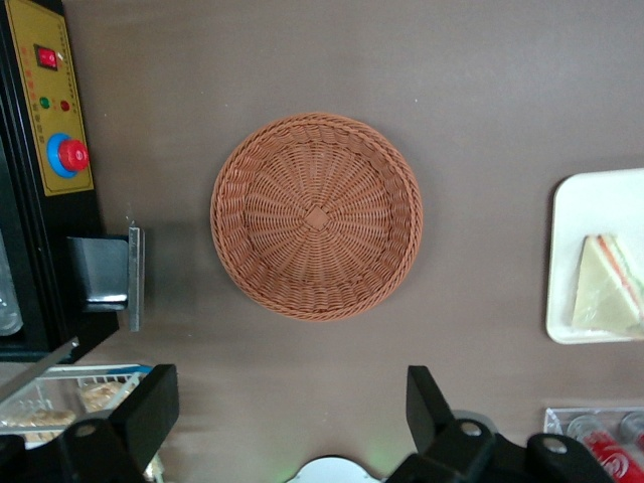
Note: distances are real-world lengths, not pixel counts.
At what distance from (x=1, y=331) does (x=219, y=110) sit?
0.425m

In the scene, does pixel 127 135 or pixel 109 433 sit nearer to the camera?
pixel 109 433

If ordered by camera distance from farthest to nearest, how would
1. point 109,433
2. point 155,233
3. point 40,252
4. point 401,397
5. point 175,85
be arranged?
point 401,397, point 155,233, point 175,85, point 40,252, point 109,433

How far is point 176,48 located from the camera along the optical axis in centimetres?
54.0

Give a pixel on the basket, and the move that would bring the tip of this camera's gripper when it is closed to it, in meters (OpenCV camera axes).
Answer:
(317, 215), offset (0.001, -0.098, 0.412)

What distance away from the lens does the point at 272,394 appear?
2.248ft

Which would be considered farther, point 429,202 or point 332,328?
point 332,328

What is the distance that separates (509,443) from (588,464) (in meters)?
0.019

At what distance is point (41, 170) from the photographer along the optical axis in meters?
0.482

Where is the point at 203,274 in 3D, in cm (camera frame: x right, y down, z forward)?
(-19.5, 4.4, 62.9)

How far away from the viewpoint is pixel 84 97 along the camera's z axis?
56.5cm

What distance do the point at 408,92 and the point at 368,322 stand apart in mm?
353

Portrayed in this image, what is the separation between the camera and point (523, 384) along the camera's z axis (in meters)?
0.648

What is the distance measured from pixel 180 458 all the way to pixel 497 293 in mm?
649

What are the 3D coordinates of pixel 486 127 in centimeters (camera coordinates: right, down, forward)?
(22.6, -16.7, 54.2)

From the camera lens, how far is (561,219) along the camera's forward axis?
565 millimetres

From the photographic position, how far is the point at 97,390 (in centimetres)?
66.5

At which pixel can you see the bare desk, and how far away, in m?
[503,91], 0.528 m

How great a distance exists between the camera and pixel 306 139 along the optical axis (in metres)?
0.538
